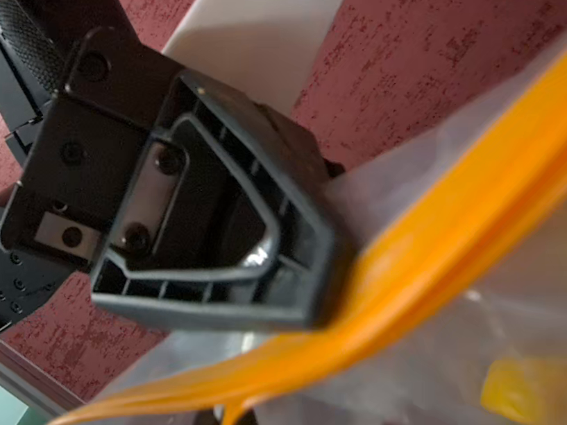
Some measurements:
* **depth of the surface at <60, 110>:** 0.12m
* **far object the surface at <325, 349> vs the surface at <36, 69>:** the surface at <36, 69>
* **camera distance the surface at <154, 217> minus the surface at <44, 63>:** -0.06m
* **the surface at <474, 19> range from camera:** 0.54m
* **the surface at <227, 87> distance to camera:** 0.13m
